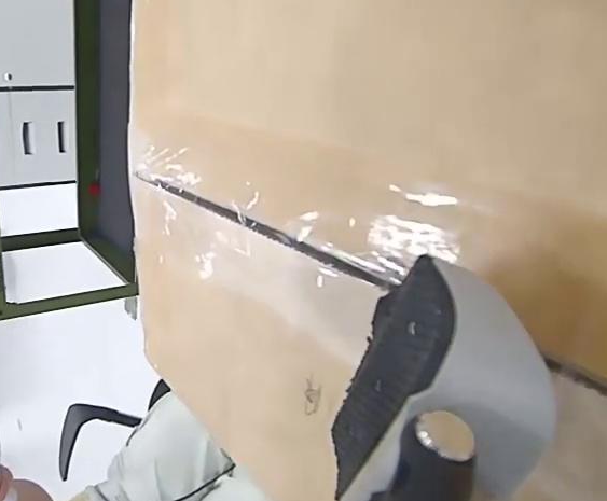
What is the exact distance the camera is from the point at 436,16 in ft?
0.413

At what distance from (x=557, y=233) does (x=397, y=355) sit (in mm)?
48

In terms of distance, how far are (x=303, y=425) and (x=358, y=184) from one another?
0.090 meters

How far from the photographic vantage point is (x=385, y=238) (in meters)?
0.148

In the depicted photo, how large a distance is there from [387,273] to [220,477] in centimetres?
72.4

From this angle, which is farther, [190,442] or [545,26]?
[190,442]

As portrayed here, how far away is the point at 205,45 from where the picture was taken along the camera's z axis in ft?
0.634

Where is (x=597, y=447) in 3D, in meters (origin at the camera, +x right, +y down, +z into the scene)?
(0.057, 0.039, 0.116)

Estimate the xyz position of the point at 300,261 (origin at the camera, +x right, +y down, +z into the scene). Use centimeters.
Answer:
(-0.2, 0.4, 17.5)

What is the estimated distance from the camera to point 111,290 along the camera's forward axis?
3.075 ft

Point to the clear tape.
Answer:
(335, 235)

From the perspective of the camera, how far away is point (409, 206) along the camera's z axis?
0.461 feet

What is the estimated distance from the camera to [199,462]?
0.769 m

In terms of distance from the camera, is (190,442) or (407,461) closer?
(407,461)

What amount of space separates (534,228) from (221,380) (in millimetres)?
152

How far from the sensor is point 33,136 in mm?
1666

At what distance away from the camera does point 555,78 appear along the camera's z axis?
11.1 centimetres

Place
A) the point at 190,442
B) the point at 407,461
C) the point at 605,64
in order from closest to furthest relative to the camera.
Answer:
the point at 407,461 → the point at 605,64 → the point at 190,442
